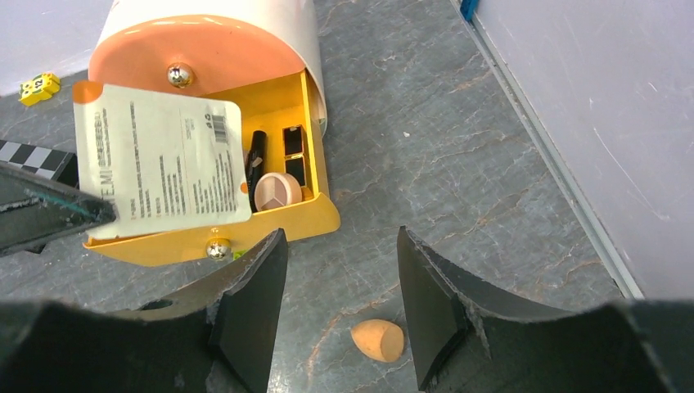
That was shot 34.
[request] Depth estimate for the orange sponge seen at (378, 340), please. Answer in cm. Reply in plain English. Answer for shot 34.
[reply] 35.1 cm from the camera.
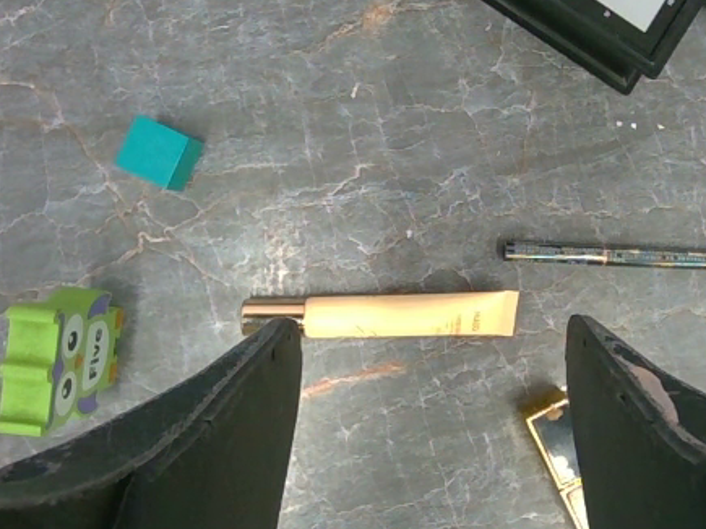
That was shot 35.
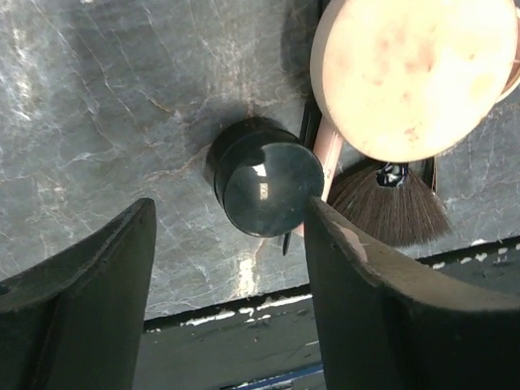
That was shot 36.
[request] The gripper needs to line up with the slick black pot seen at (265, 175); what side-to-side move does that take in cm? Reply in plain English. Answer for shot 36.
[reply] My estimate is 1.5 cm right.
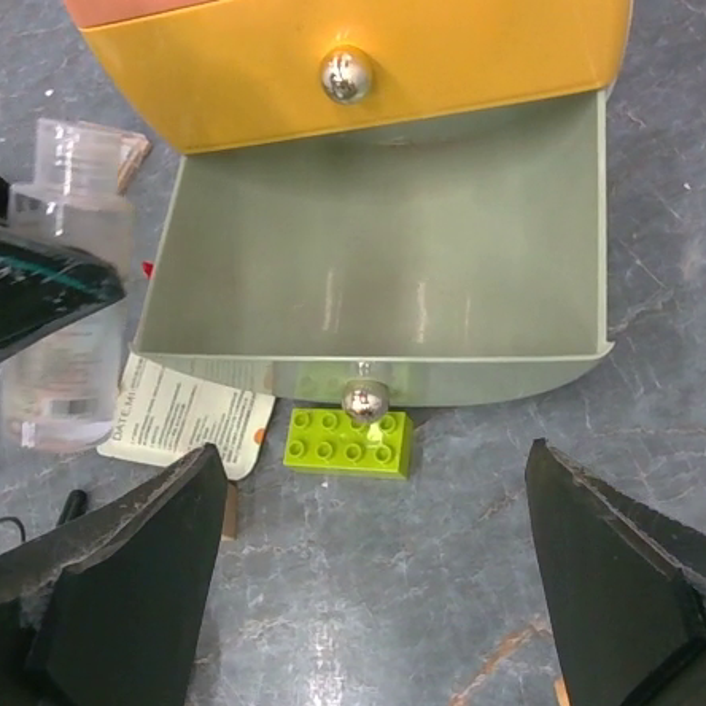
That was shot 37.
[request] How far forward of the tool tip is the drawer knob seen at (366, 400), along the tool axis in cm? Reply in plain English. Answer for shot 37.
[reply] 11.5 cm from the fingertips.
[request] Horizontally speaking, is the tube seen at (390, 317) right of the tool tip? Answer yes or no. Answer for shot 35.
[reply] no
